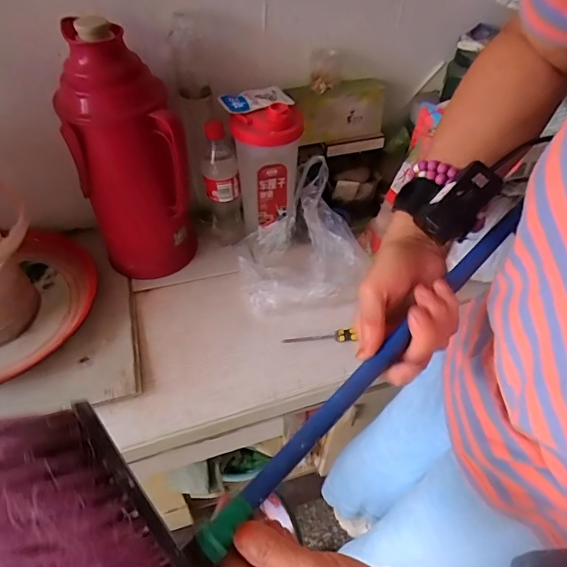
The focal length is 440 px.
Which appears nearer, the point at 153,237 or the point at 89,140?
the point at 89,140

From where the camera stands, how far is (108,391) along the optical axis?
64.0 centimetres

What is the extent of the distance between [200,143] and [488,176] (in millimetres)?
538

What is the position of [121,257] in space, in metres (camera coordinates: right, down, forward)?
(-0.279, -0.044, 0.753)

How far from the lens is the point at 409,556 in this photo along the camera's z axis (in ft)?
1.724

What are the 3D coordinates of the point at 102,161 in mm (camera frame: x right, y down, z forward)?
(-254, -172, 615)

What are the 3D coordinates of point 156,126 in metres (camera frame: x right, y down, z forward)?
(-0.175, -0.216, 0.600)

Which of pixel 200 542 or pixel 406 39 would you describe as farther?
pixel 406 39

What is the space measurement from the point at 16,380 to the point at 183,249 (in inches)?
12.87

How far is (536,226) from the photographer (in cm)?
28.6

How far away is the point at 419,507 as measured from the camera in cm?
50.3

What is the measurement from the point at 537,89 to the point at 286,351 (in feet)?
1.570

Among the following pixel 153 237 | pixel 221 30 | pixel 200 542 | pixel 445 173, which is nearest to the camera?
pixel 200 542

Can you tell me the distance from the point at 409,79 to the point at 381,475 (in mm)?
758

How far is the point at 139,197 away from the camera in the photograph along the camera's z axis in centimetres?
67.9

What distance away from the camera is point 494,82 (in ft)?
1.275

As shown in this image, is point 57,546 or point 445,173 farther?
point 445,173

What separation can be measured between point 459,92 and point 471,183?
0.115 m

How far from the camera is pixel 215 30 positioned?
662mm

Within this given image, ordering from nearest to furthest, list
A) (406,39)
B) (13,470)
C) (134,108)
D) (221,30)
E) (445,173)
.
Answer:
(13,470), (445,173), (134,108), (221,30), (406,39)

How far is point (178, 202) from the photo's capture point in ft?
2.349

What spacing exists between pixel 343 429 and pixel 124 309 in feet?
1.817

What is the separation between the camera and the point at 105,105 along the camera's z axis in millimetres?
558
